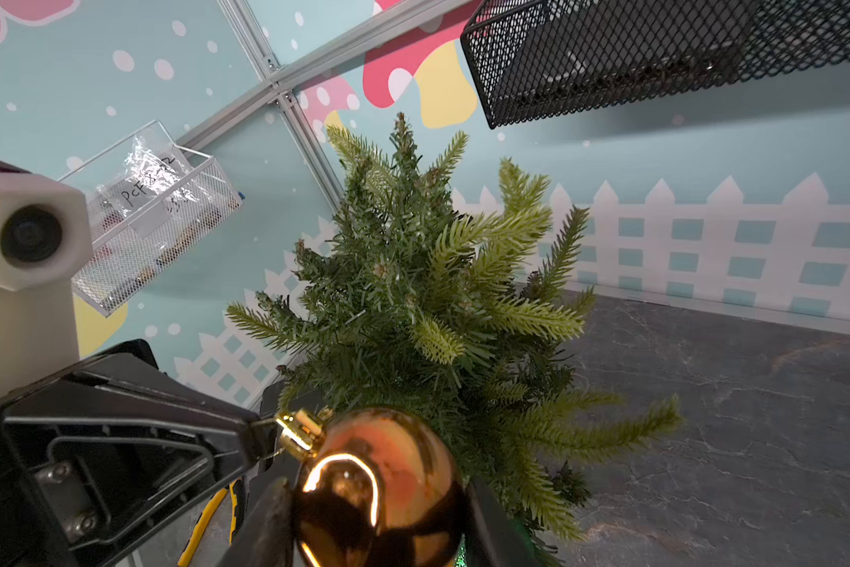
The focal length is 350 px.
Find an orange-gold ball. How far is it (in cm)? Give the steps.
Location: (377, 487)
Endpoints: (295, 504), (462, 516)
Span in the image = √((462 − 295)² + (516 − 504)²) = 167 px
Real span ≈ 3.9 cm
Distance from the camera = focal length × real span / span in the image = 350 × 3.9 / 167 = 8.2 cm
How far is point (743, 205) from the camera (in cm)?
39.9
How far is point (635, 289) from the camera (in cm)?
54.8
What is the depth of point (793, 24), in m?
0.194
